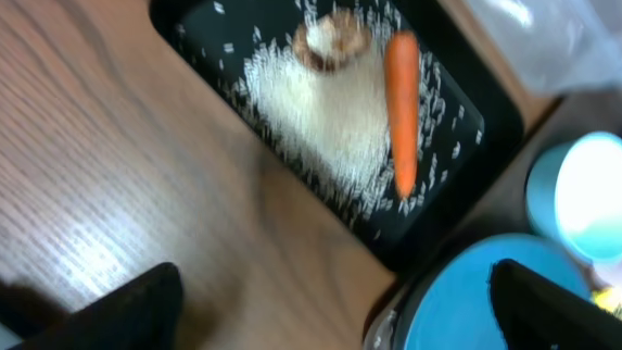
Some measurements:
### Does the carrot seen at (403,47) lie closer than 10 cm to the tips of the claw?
no

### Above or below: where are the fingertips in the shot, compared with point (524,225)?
below

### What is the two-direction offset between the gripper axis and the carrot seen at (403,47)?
5.4 cm right / 2.5 cm up

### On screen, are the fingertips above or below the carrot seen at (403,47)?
below

